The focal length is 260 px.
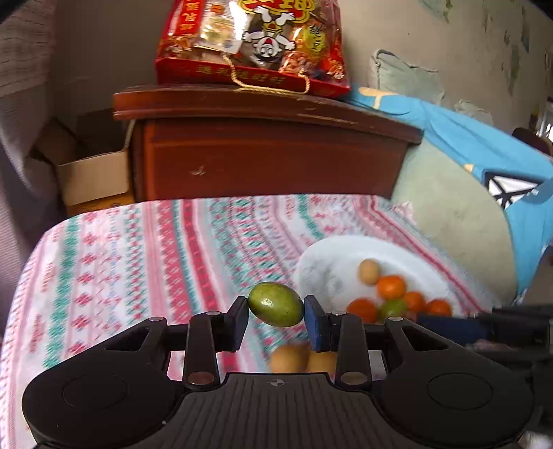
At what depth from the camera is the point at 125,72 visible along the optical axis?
0.480 metres

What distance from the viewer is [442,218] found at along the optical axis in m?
0.404

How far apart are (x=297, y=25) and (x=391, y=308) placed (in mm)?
506

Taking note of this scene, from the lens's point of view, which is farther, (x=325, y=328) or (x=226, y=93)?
(x=226, y=93)

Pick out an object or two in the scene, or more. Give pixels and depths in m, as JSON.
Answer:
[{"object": "red snack bag", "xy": [257, 43], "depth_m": 0.395}, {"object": "cardboard box", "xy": [92, 176], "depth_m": 0.335}, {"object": "striped tablecloth", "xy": [138, 263], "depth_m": 0.246}, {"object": "dark wooden cabinet", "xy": [263, 155], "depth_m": 0.321}, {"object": "green oval fruit", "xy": [275, 304], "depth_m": 0.143}]

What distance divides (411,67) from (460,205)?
61.8 centimetres

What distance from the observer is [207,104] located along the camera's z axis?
24.5 centimetres

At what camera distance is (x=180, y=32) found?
35.3cm

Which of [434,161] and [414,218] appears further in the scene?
[414,218]

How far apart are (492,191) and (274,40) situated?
1.516 ft

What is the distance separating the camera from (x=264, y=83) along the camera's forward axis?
0.473 meters

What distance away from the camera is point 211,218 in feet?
1.049

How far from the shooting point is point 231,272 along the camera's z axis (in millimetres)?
260

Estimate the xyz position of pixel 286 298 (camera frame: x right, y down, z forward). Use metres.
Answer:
(0.006, 0.042, 0.146)

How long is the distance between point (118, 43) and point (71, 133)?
0.249 m

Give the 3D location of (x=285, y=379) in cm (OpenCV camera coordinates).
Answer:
(0.2, 3.9, 5.8)

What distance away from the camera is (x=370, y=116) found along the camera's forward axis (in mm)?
345

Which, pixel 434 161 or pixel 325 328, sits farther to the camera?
pixel 434 161
